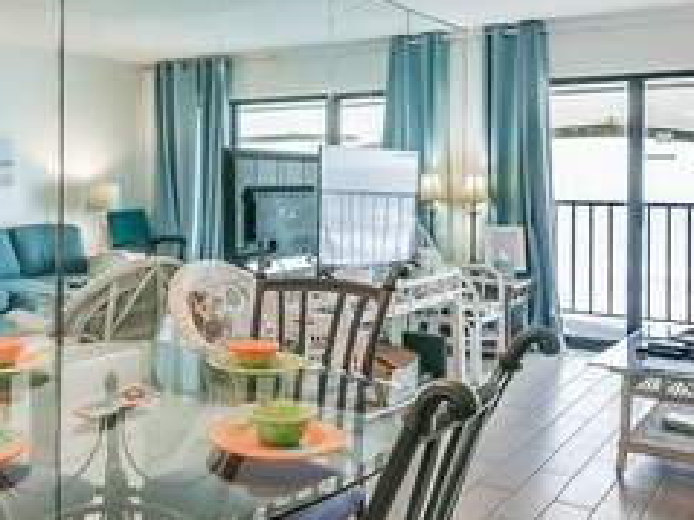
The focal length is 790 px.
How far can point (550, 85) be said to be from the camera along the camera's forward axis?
611cm

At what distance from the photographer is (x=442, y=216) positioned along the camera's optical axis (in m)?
6.20

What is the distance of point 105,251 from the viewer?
11.7 feet

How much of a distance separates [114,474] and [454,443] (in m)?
0.74

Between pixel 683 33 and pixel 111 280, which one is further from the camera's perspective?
pixel 683 33

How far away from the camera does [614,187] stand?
20.4ft

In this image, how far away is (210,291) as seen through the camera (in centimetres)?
321

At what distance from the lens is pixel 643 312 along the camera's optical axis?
623cm

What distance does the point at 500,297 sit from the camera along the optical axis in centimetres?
562

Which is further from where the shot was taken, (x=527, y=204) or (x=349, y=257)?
(x=527, y=204)

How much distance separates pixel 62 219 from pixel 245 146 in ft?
4.67

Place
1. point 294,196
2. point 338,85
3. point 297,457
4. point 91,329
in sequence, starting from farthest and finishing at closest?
point 338,85
point 294,196
point 91,329
point 297,457

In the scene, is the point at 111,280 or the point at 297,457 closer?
the point at 297,457

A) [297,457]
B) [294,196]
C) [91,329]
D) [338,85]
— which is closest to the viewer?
[297,457]

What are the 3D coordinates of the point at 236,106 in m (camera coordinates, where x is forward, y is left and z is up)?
(4.74, 0.69, 0.95)

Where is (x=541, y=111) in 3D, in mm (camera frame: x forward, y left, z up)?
(6025, -1375, 1114)

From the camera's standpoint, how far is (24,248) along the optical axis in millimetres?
3148

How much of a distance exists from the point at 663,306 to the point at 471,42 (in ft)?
8.07

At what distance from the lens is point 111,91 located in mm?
3627

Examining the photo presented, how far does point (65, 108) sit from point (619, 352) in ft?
9.15

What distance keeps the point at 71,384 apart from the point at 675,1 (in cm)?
481

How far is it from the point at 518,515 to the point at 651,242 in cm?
369

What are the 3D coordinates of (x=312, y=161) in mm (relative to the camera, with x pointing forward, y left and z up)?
(4719, 235, 604)
